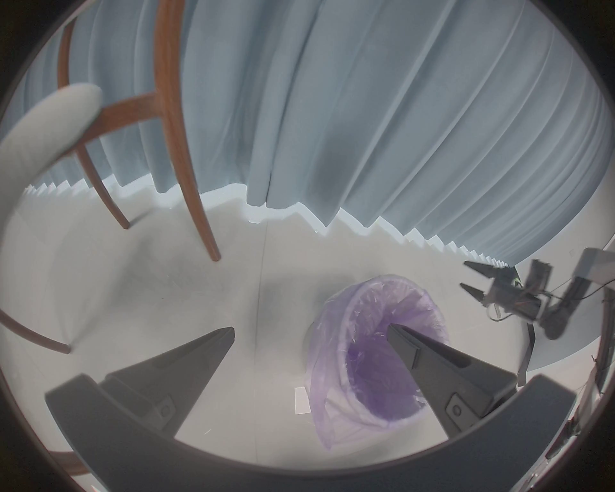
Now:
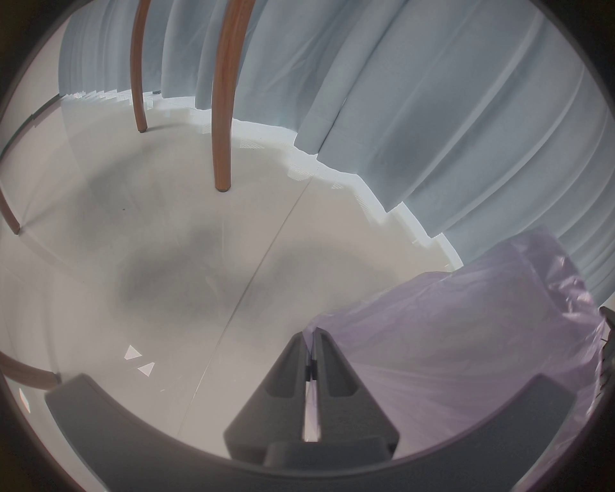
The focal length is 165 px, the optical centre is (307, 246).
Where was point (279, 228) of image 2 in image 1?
[260, 270]
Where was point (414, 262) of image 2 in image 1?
[357, 252]
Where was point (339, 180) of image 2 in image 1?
[287, 212]
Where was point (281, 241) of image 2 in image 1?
[264, 278]
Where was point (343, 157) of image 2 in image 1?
[284, 198]
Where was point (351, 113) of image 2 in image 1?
[279, 174]
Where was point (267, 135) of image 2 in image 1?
[224, 193]
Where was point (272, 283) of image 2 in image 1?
[269, 304]
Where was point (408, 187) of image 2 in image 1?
[335, 208]
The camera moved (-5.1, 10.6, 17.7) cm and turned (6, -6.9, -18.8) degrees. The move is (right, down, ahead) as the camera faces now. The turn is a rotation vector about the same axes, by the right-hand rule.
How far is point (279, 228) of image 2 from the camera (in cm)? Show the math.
Same point in image 1: (260, 270)
Lens distortion: small
Without the rotation = (260, 270) rotated by (-6, 6.9, 18.8) degrees = (272, 274)
Parallax in y = 274 - 228 = 46 px
Pixels from centre = 274 - 246 = 28 px
Depth = (focal length · move down - pixels from centre · move ahead) / parallax = (165 · 10.6 - 28 · 17.7) / 46 = (1749 - 495.6) / 46 = 1253.4 / 46 = 27.2 cm
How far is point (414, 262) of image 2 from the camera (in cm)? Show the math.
Same point in image 1: (357, 252)
Lens distortion: too large to triangulate
Depth ≈ 37.1 cm
